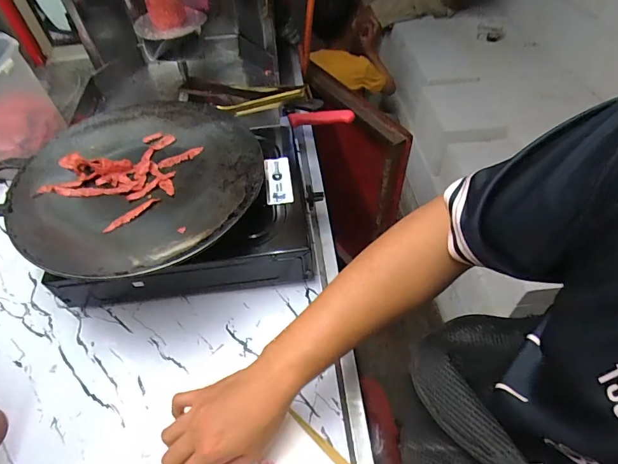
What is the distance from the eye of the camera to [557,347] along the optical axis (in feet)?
0.916

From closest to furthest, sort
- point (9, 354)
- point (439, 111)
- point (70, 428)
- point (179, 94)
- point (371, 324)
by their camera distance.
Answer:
point (371, 324) → point (70, 428) → point (9, 354) → point (179, 94) → point (439, 111)

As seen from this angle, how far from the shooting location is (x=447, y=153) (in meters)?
1.334

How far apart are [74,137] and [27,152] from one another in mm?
199

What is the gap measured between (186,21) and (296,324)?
23.77 inches

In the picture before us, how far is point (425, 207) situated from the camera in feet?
1.331

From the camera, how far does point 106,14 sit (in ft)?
2.887

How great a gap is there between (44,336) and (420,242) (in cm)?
51.6

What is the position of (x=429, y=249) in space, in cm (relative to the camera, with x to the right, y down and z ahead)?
(11.6, 1.7, 37.6)

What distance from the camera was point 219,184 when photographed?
20.64 inches

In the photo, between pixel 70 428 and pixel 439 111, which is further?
pixel 439 111

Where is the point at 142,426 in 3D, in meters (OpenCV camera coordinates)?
(-0.197, 0.229, 0.459)

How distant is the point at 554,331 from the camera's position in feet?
0.956

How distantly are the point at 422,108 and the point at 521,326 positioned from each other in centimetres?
128.9

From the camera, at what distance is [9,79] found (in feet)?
2.211

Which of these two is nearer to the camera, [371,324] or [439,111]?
[371,324]

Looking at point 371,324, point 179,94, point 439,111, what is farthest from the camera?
point 439,111

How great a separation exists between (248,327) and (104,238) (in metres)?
0.216

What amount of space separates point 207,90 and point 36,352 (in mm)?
531

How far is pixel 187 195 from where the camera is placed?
1.715ft

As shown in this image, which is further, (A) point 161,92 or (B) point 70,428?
(A) point 161,92

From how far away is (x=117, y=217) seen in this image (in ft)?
1.643

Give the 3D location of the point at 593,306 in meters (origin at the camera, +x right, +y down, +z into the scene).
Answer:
(0.173, 0.045, 0.240)
